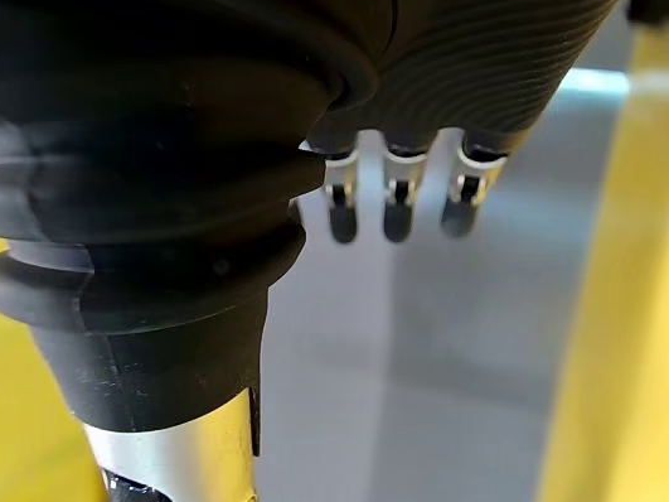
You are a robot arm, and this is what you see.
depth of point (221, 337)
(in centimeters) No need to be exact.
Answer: 7
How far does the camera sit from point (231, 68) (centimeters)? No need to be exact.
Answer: 5
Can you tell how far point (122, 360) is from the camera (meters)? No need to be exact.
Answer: 0.06
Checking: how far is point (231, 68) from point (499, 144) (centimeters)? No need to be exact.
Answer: 8
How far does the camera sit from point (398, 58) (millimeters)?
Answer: 68
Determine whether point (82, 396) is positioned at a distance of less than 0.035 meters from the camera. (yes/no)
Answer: No
